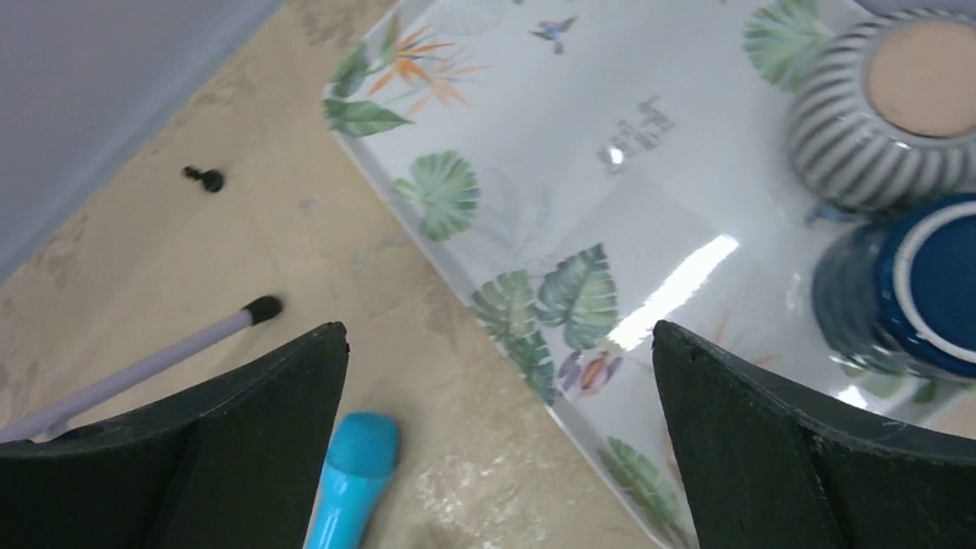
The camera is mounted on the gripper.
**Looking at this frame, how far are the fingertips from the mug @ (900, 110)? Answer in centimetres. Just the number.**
23.4

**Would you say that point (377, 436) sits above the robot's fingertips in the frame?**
Nope.

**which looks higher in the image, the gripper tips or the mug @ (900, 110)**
The mug @ (900, 110).

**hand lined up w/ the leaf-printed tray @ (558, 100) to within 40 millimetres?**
Nope.

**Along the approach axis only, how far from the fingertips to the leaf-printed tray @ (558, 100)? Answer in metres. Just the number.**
0.265

